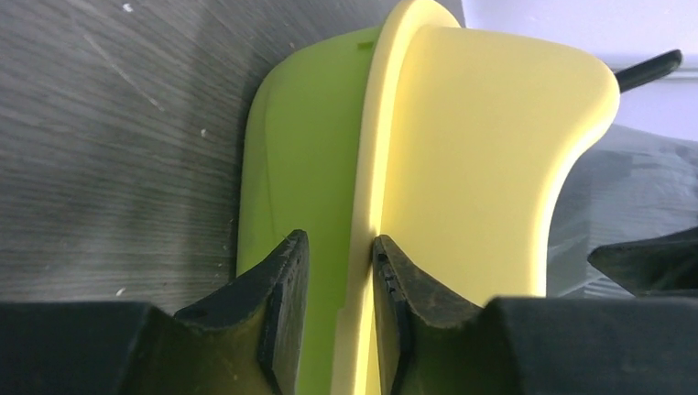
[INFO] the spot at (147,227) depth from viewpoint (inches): 6
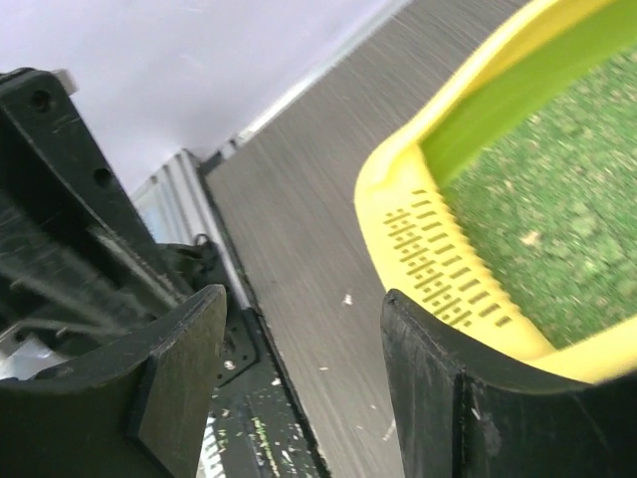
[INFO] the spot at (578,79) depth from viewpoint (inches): 16
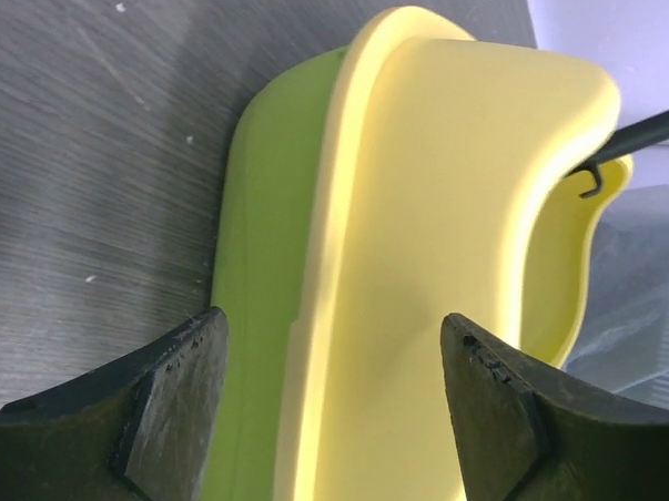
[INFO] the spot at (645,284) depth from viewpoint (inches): 15
